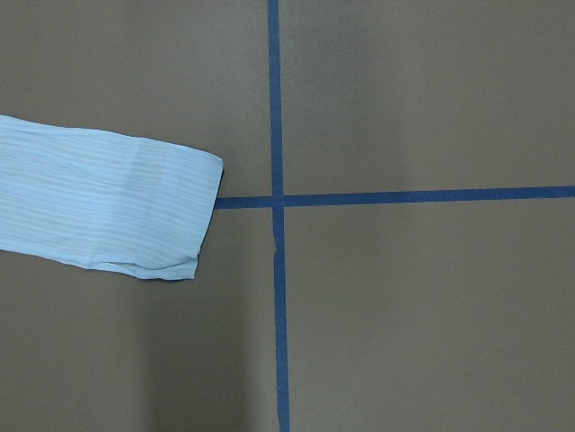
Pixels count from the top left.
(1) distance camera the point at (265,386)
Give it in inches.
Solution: Approximately 13.7 inches
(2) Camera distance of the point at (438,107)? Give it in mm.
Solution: Approximately 371 millimetres
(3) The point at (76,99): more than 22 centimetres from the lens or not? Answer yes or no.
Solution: Yes
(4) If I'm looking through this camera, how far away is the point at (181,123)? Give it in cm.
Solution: Approximately 37.3 centimetres
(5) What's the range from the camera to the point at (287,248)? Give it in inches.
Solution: Approximately 14.2 inches
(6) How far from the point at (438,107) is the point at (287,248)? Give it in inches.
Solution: Approximately 7.2 inches
